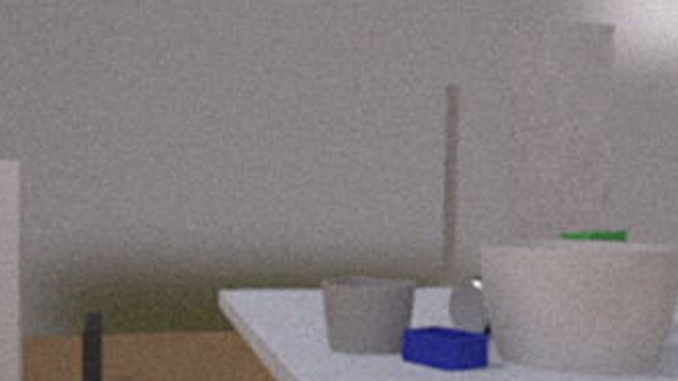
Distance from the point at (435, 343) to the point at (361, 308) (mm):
102
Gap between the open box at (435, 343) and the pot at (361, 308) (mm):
24
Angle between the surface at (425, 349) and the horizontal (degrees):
90
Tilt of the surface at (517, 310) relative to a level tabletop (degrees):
79
